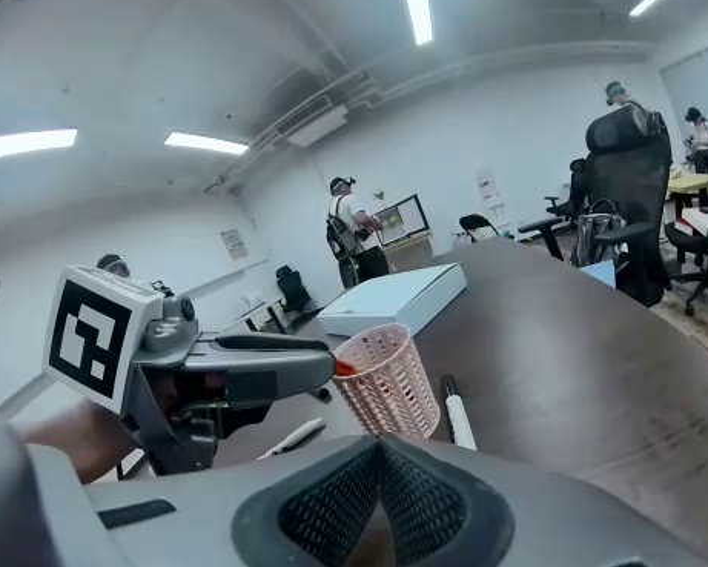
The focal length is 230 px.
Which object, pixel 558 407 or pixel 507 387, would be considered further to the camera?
pixel 507 387

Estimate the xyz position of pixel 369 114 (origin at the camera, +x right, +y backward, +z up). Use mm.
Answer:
(187, -3471, 2784)

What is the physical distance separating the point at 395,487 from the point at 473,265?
0.700 m

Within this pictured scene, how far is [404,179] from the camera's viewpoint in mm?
3546

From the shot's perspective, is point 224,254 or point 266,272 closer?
point 224,254

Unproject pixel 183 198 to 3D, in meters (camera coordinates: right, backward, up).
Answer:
(-2.952, -3.592, 1.527)

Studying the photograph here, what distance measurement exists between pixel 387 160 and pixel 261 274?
313.1 centimetres

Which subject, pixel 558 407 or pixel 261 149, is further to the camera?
pixel 261 149

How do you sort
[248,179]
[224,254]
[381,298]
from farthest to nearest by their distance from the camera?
[248,179] > [224,254] > [381,298]

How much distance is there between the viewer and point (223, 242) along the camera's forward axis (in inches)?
160.94

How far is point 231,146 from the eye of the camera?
116.80 inches

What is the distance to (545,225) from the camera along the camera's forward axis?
0.979 meters

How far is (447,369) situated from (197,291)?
159.96 inches

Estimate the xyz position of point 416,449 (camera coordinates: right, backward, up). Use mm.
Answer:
(24, -75, -65)

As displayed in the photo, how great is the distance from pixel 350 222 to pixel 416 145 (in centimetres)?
217.5

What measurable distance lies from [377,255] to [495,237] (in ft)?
4.540

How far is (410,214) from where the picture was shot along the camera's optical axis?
116.15 inches

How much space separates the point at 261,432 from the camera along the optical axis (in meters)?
0.313

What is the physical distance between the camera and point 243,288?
4.137m

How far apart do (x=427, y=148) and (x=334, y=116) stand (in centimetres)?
149.5

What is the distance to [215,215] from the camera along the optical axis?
13.461 ft

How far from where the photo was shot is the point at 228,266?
4.014m

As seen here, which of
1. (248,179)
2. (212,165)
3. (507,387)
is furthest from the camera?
(248,179)
